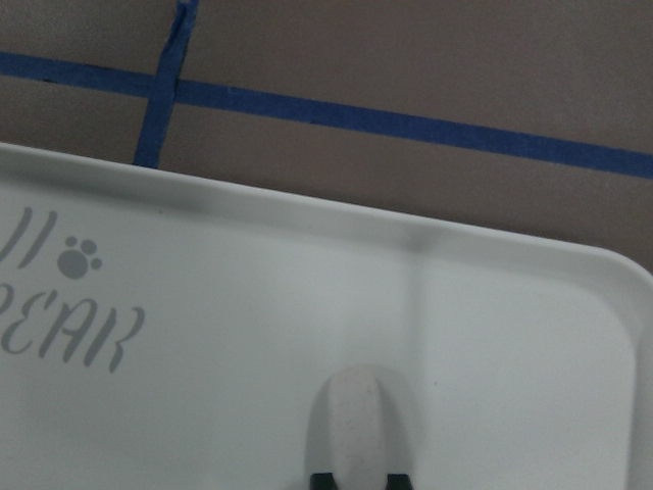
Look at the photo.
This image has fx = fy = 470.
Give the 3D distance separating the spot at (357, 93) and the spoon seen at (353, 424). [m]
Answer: 0.124m.
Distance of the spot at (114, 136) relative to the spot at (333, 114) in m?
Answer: 0.086m.
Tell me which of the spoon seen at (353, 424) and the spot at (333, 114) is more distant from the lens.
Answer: The spot at (333, 114).
